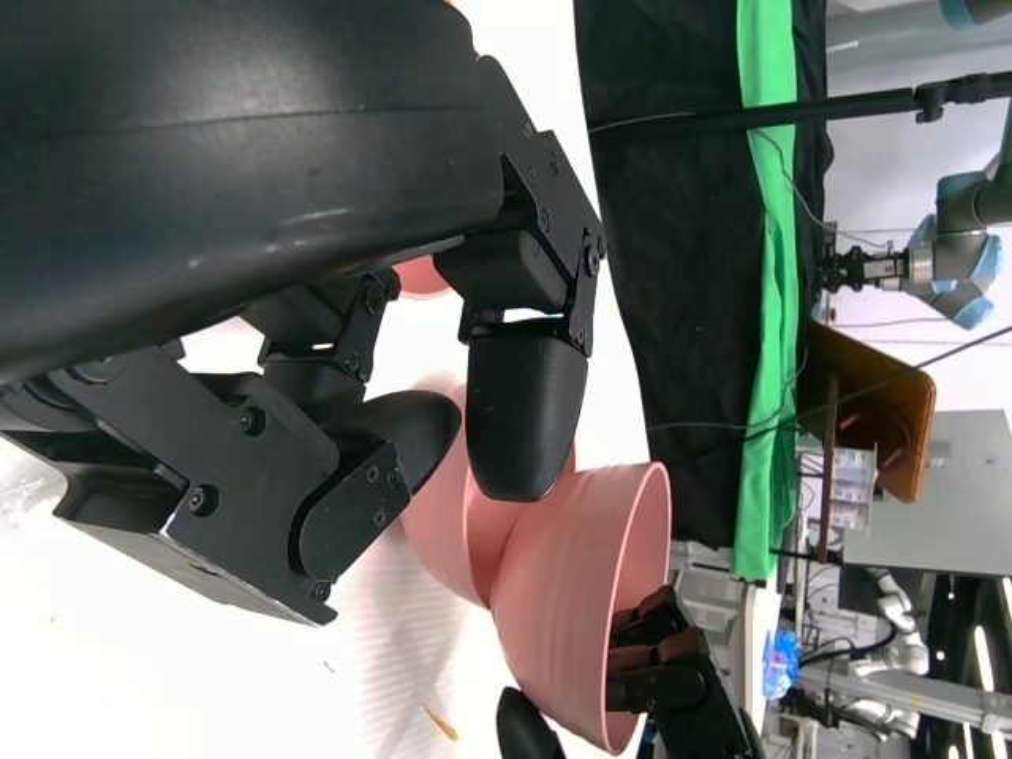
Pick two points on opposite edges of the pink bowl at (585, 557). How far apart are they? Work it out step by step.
True span ≈ 10.0 cm
Edges: (552, 717), (603, 469)
Apparent span = √((603 − 552)² + (717 − 469)²) = 253 px
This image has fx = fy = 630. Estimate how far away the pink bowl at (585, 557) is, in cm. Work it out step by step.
Depth = focal length × true span / apparent span = 630 × 10.0 / 253 = 24.9 cm
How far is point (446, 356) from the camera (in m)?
0.337
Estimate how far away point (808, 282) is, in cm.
119.0
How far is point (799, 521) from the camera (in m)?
1.313
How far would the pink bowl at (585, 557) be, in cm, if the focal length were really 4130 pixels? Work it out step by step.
Depth = focal length × true span / apparent span = 4130 × 10.0 / 253 = 163.2 cm
